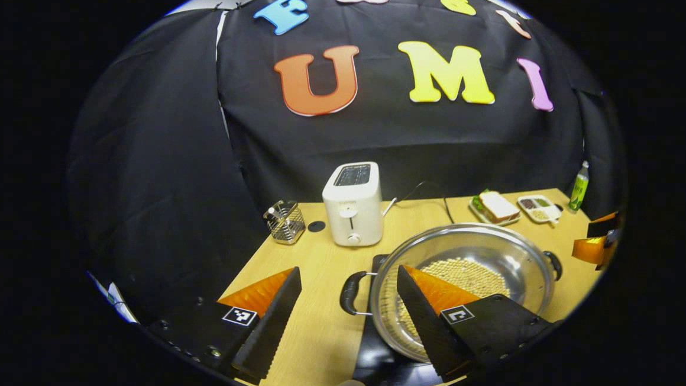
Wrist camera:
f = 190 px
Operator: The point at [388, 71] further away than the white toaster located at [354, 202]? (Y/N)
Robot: Y
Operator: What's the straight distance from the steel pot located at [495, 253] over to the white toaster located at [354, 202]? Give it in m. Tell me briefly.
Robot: Around 0.295 metres.
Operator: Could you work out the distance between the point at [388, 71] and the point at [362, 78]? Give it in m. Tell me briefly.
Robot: 0.091 metres or so.
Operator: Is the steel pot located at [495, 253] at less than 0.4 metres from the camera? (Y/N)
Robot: Y
